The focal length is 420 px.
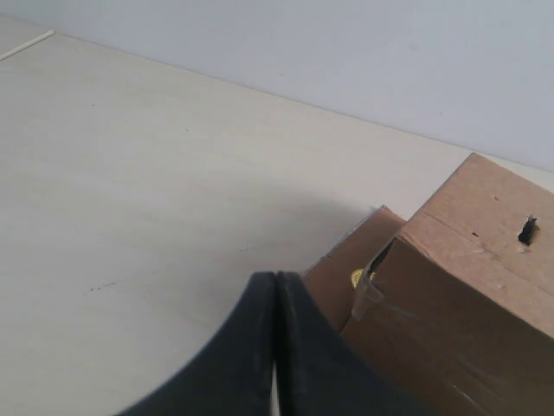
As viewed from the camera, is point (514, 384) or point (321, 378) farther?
point (514, 384)

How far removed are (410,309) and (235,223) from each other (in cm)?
18.6

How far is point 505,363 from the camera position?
251mm

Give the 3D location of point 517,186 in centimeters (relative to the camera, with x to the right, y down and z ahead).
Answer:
(20.7, -0.1, 36.8)

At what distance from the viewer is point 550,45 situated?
57.9cm

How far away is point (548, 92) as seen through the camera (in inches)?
24.43

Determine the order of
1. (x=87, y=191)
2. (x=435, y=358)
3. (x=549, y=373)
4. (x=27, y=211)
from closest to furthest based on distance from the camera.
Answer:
(x=549, y=373)
(x=435, y=358)
(x=27, y=211)
(x=87, y=191)

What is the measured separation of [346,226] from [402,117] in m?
0.303

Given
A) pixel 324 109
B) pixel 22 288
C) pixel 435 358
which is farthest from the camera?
pixel 324 109

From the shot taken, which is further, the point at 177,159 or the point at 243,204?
the point at 177,159

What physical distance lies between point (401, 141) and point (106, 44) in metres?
0.476

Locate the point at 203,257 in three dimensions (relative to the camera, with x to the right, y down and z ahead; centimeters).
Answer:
(-6.1, 5.9, 36.2)

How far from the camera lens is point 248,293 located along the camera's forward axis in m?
0.101

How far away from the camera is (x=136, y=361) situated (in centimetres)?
27.8

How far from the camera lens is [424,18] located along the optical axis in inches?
22.85

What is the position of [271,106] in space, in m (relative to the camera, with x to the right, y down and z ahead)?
(-0.006, -0.123, 0.634)

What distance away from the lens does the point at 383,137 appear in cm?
64.1

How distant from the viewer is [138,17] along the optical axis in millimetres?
629

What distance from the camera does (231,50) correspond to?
0.641 m

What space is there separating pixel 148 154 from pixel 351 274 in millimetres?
248

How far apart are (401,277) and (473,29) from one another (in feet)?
1.476

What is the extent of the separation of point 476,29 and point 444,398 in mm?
487

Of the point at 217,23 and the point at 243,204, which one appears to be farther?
the point at 217,23
